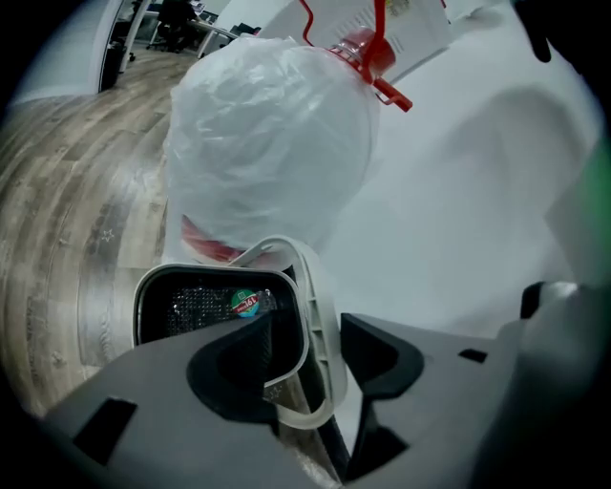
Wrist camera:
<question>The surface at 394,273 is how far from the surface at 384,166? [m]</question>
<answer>Approximately 0.206 m.</answer>
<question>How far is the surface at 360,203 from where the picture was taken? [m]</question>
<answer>Roughly 0.282 m from the viewpoint.</answer>
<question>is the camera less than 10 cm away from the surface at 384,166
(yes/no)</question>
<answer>No</answer>
